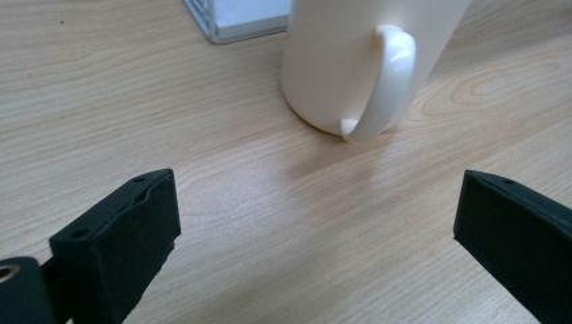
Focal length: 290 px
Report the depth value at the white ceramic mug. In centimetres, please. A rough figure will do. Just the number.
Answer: 14
